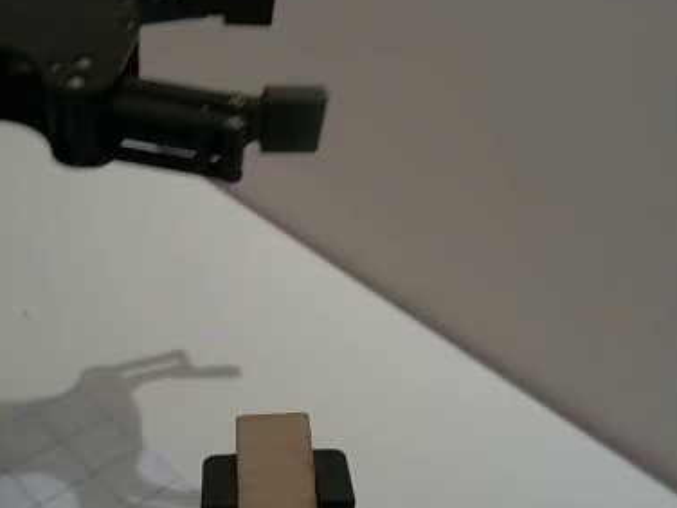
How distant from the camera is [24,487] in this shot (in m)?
0.296

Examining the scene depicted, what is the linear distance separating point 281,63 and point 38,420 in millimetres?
298

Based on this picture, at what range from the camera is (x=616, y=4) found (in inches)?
14.38

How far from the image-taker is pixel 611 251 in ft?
1.317

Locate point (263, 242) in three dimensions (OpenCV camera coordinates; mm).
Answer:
(-53, -8, 493)

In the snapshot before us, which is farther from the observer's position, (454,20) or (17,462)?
(454,20)

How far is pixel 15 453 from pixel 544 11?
1.136ft

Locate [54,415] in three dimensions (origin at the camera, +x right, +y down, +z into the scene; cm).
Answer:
(-13.9, 7.9, 33.2)

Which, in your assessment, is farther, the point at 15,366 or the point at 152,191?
the point at 152,191

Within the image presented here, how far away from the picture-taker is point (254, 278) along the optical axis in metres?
0.457

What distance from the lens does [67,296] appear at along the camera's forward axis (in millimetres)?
405

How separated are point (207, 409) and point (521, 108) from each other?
24.0cm

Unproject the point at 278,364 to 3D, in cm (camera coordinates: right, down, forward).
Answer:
(-3.4, 6.3, 39.6)

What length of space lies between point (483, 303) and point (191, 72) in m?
0.292

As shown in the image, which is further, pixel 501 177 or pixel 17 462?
pixel 501 177

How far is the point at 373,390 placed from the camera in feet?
1.300

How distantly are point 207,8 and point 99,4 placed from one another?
78 millimetres

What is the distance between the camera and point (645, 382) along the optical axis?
0.403 meters

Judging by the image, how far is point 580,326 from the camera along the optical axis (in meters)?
0.419

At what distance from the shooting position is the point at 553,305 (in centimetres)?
42.6

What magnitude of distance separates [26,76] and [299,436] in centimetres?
11.3
